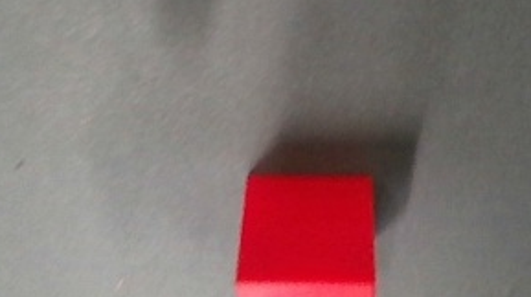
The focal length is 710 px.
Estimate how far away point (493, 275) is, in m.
0.23
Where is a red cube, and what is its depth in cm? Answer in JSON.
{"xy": [305, 285], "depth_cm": 17.5}
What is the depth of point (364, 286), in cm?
17.5
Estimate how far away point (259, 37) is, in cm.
17.4
